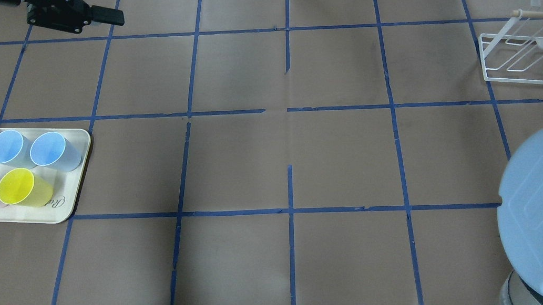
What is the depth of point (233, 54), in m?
0.955
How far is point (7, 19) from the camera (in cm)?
105.2
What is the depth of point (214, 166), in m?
0.835
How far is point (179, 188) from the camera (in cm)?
81.9
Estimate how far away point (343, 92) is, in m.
0.898
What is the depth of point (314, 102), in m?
0.890
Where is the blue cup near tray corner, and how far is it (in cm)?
(50, 149), 83.1 cm
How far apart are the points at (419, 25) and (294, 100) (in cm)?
39.1
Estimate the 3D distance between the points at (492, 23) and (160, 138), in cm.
88.7
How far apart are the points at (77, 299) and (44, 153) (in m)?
0.319
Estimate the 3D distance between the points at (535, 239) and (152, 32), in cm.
97.0
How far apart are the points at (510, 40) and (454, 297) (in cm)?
62.4
